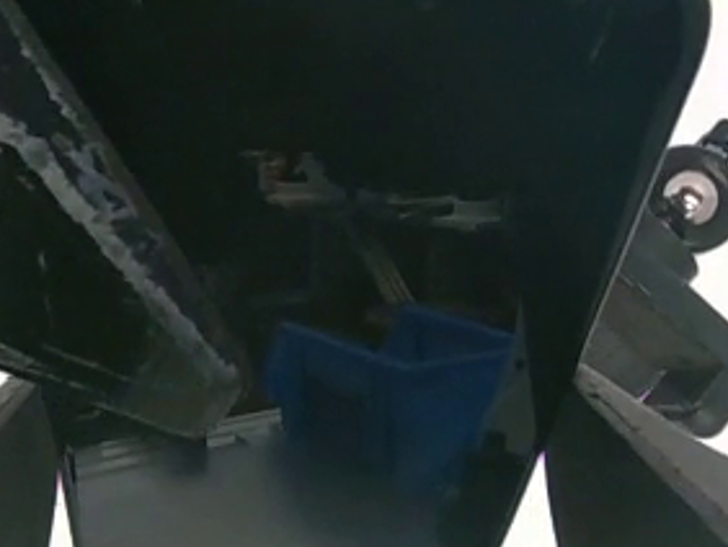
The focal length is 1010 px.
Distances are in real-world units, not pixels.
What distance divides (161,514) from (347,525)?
29 mm

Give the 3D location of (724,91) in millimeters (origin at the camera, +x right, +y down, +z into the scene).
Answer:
(152, -77, 433)

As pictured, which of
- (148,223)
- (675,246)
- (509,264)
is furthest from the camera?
(675,246)

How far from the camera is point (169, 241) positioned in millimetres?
99

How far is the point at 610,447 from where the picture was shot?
11.6 centimetres

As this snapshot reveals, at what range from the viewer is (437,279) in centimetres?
12.1

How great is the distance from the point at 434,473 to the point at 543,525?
10.64 inches

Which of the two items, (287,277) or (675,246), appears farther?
(675,246)

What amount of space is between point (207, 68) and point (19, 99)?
2.4 cm

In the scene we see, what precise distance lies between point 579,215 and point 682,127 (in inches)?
13.40

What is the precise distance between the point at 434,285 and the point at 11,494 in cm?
5.6

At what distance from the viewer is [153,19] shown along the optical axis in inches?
3.88

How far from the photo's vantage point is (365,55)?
101mm

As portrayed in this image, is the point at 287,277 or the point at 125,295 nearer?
the point at 125,295

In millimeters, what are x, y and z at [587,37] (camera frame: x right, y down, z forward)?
(22, -23, 101)

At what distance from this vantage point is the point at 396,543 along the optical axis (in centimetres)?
16.2

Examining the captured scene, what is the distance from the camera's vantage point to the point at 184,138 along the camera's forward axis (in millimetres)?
108

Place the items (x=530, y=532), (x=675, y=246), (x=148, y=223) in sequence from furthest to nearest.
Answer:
(x=530, y=532)
(x=675, y=246)
(x=148, y=223)

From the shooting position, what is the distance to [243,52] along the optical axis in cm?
10.1

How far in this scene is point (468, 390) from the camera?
13.5 cm

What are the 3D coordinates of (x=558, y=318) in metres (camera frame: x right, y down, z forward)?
(0.024, 0.006, 0.126)

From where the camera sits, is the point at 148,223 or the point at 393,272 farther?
the point at 393,272

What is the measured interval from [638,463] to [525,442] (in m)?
0.038
